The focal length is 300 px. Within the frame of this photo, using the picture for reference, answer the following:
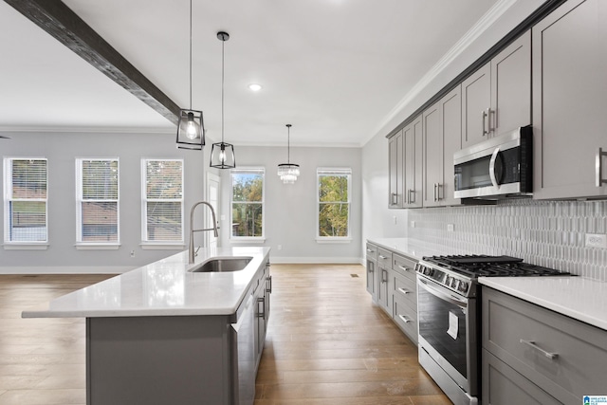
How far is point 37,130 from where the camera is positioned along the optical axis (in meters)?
6.16

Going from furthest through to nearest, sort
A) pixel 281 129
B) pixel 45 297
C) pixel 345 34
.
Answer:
pixel 281 129 > pixel 45 297 > pixel 345 34

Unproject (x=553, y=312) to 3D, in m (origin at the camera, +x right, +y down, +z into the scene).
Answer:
(1.09, 0.48, 1.32)

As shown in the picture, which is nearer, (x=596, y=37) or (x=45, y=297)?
(x=596, y=37)

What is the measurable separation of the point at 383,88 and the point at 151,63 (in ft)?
9.44

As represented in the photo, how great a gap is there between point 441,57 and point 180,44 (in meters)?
2.70

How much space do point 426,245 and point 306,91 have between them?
8.35 ft

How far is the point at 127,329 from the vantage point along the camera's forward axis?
139 centimetres

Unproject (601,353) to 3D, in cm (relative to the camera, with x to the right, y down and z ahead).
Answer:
(111, 56, 112)

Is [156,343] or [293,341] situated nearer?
[156,343]

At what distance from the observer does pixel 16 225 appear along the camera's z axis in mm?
6207

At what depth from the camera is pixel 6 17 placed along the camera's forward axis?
2.61 metres

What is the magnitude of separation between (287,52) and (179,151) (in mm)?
4027

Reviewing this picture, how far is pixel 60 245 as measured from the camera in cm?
618

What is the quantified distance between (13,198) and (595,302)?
343 inches

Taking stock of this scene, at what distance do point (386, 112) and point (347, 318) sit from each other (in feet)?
11.0

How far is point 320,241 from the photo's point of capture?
24.5 ft

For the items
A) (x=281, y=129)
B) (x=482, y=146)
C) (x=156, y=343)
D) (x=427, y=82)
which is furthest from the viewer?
(x=281, y=129)

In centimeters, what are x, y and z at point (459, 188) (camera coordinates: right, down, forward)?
(129, -12, 250)

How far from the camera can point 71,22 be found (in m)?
2.52

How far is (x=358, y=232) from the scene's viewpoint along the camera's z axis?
7496mm

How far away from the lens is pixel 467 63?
296 cm
